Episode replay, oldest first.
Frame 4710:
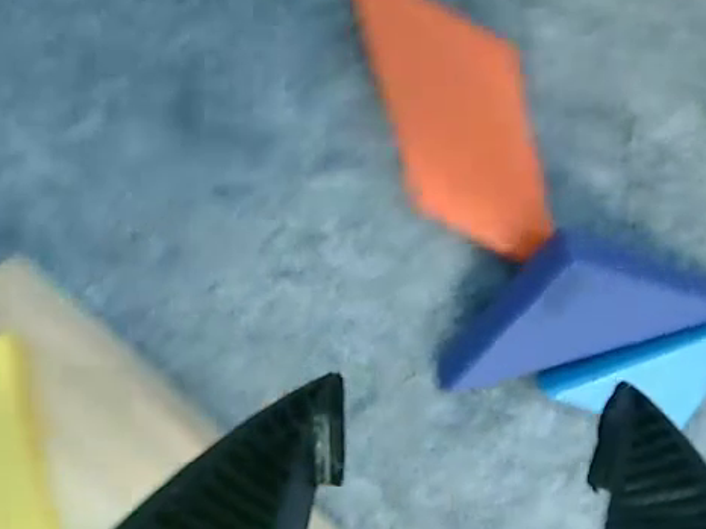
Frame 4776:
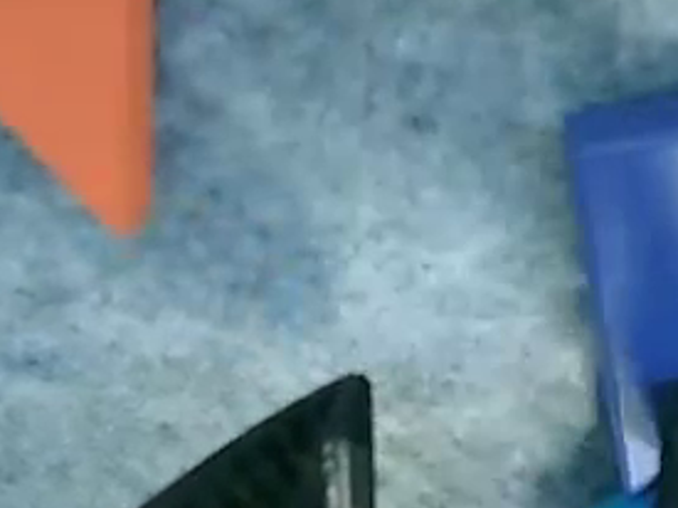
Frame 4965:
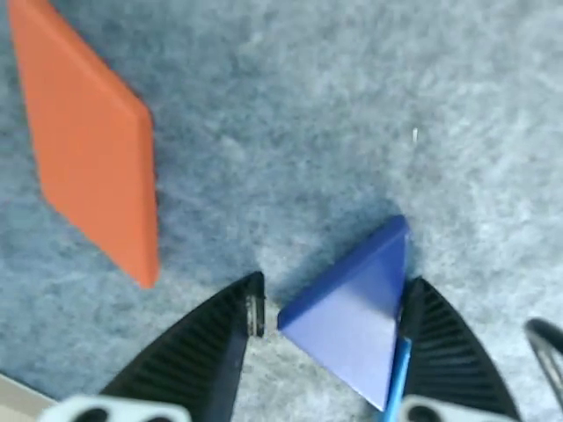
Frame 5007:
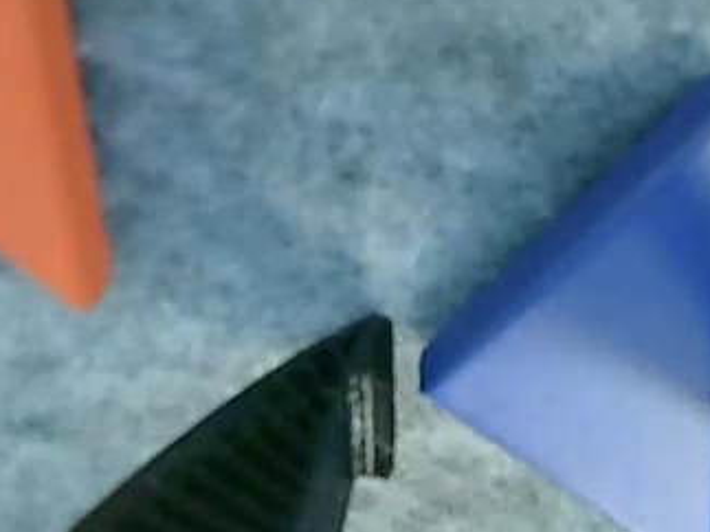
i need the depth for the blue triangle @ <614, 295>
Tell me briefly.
10.5 cm, roughly.
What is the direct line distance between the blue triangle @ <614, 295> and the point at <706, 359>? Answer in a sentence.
I'd say 1.4 cm.
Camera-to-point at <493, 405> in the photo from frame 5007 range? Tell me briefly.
11.3 cm.
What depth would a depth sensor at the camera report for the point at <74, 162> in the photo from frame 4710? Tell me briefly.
Around 14.9 cm.
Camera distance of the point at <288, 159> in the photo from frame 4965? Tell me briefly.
Estimated at 10.3 cm.
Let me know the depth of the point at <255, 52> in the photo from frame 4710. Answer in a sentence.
The depth is 13.8 cm.
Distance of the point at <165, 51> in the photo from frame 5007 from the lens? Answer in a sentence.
It's 10.5 cm away.
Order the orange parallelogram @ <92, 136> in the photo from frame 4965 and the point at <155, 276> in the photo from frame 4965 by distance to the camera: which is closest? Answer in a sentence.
The orange parallelogram @ <92, 136> in the photo from frame 4965 is nearer the lens.
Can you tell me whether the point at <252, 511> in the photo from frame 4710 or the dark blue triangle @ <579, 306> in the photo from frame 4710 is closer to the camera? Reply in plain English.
The point at <252, 511> in the photo from frame 4710, by the look of it.
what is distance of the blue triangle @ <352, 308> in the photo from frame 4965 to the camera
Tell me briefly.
Estimated at 11.0 cm.
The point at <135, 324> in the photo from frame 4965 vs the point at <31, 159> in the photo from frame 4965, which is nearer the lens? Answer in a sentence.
That's the point at <31, 159> in the photo from frame 4965.
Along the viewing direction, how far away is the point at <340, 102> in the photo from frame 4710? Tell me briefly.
Roughly 14.0 cm from the viewpoint.
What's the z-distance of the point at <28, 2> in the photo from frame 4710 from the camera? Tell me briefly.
13.8 cm, roughly.
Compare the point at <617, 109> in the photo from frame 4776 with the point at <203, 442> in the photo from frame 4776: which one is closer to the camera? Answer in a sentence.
The point at <617, 109> in the photo from frame 4776 is nearer.
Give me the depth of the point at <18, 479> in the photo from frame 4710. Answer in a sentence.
I'd estimate 16.9 cm.
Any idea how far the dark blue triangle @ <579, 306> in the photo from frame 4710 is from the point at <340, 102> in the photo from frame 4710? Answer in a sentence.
I'd say 6.4 cm.
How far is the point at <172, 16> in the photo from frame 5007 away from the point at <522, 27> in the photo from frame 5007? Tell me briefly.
Somewhere around 3.6 cm.
